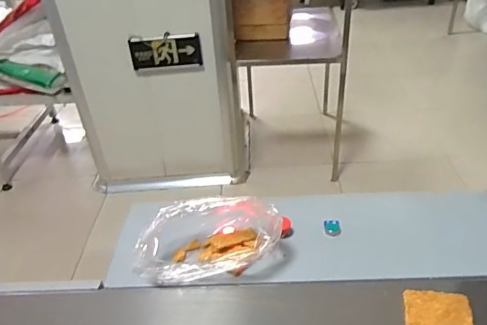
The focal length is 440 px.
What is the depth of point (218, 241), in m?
0.72
